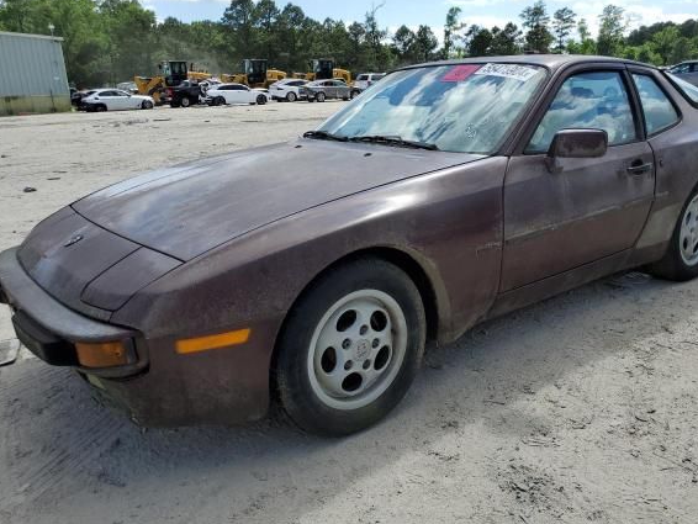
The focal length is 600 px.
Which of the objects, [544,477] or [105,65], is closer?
[544,477]

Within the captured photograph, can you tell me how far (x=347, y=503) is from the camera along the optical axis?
6.84 ft

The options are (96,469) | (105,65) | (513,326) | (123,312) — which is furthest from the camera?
(105,65)

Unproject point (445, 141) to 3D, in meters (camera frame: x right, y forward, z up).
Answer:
(0.47, 2.94, 0.59)

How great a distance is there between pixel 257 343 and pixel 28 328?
816 millimetres

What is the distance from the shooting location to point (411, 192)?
247cm

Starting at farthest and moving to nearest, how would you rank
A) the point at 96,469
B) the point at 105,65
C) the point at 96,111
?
the point at 105,65 > the point at 96,111 > the point at 96,469

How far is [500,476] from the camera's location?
2195mm

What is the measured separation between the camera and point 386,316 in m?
2.47

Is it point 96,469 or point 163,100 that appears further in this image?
point 163,100

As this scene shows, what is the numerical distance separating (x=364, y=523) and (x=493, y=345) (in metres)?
1.49

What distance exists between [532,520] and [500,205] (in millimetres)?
1320

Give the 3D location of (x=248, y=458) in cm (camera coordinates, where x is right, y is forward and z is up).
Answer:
(-39, 236, -77)

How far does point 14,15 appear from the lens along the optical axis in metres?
74.5

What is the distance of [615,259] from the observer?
340 centimetres

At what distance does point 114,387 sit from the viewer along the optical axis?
2036 mm

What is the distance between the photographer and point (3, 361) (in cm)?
317

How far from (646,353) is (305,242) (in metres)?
2.02

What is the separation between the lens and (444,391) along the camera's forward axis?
110 inches

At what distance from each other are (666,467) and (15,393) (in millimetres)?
2827

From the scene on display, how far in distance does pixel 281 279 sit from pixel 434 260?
2.35 ft

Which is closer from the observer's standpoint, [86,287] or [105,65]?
[86,287]

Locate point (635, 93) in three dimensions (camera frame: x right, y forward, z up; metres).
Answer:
(1.71, 3.56, 1.01)
